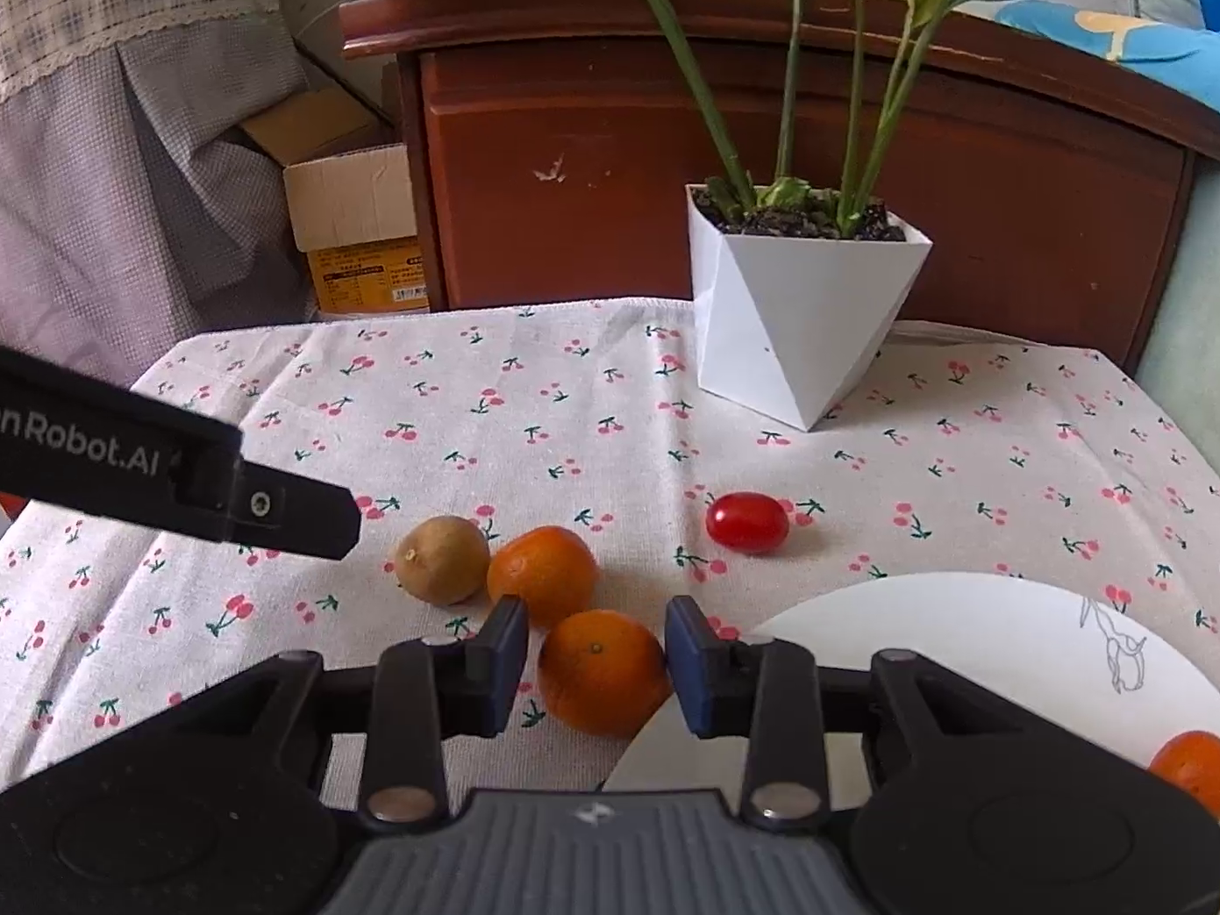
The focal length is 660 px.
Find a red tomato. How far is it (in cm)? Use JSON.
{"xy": [750, 524], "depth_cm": 20.2}
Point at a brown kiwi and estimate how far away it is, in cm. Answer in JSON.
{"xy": [443, 559], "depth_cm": 18.3}
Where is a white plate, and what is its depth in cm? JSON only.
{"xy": [1052, 650], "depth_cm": 15.1}
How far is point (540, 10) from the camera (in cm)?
23.1
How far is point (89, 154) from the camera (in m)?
0.317
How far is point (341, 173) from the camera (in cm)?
42.0
